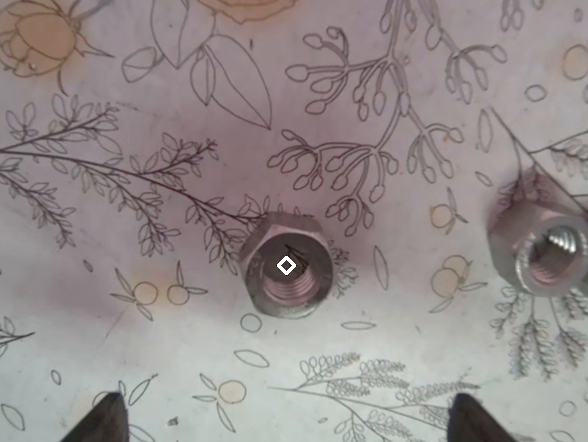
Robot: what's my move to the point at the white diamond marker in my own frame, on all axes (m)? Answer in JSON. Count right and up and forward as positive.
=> {"right_m": 0.000, "up_m": 0.019, "forward_m": 0.028}
